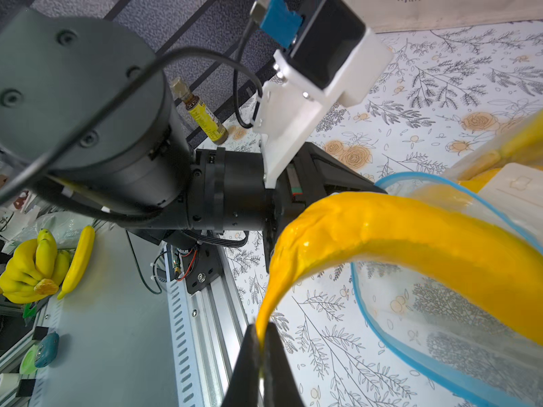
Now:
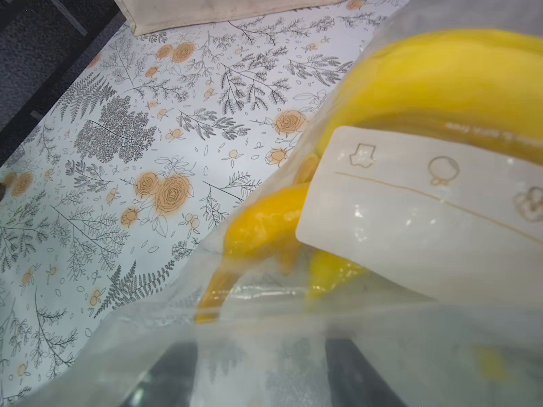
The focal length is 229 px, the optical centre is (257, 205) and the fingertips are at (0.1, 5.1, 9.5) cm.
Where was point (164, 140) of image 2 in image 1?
[351, 120]
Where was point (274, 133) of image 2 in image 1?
[460, 128]
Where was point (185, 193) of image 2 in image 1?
[364, 159]
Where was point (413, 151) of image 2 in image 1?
out of view
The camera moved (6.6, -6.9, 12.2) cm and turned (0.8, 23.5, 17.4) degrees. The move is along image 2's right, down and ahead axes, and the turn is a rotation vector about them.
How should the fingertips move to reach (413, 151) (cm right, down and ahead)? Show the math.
Match in image 1: out of view, so can't triangulate
Estimated depth ≈ 10.3 cm
Right of the camera = (x − centre x) × depth / focal length = (413 − 257) × 10.3 / 229 = 7.0 cm
Down from the camera = (y − centre y) × depth / focal length = (151 − 205) × 10.3 / 229 = -2.4 cm
Offset = (right, down, depth) − fingertips = (7.0, -2.4, 10.3) − (0.1, 5.1, 9.5) = (6.9, -7.5, 0.8) cm
Between the fingers? no
